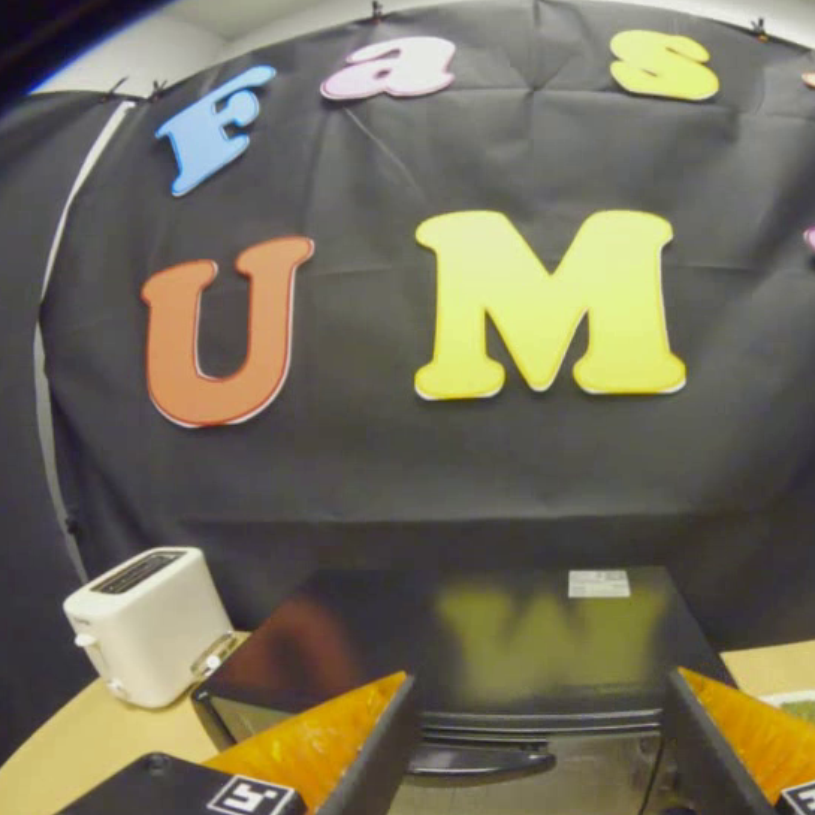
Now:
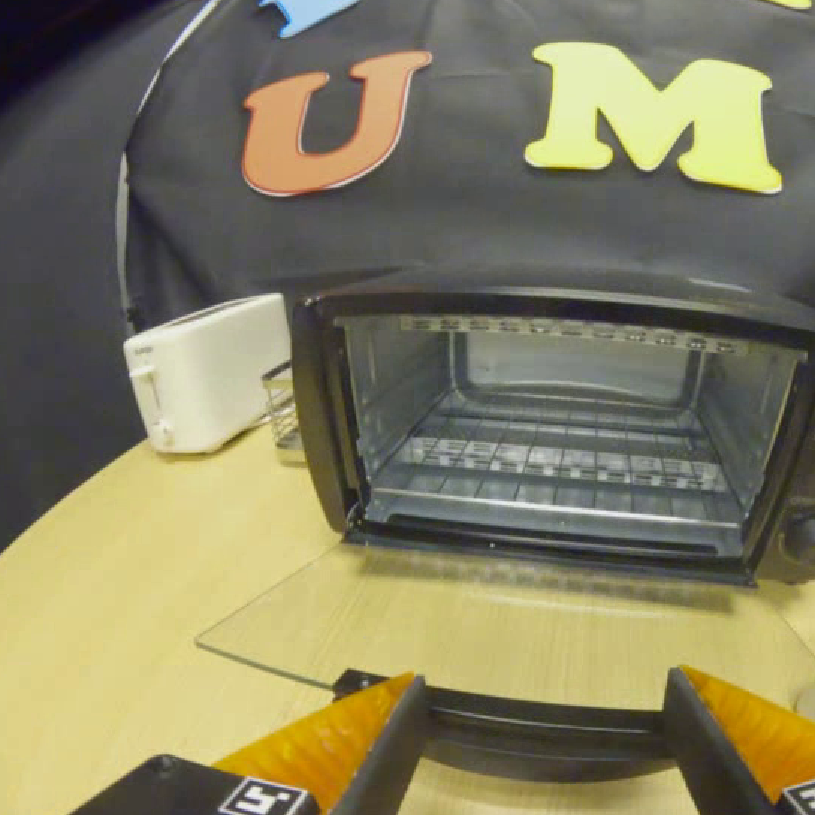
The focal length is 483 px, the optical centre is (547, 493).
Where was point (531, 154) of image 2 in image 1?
[421, 384]
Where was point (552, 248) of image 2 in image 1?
[452, 493]
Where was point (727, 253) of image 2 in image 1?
[632, 475]
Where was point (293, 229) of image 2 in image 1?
[206, 467]
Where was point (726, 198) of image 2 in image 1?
[627, 406]
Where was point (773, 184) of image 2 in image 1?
[676, 379]
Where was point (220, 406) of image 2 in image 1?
[164, 667]
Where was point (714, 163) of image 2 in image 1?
[611, 367]
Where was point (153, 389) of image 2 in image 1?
[99, 654]
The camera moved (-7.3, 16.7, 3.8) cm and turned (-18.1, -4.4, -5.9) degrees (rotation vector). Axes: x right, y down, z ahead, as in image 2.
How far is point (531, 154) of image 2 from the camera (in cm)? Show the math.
Match in image 1: (421, 384)
Lens distortion: too large to triangulate
Depth by eye ≈ 49.0 cm
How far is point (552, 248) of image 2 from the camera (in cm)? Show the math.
Match in image 1: (452, 493)
Lens distortion: too large to triangulate
Depth by eye ≈ 56.2 cm
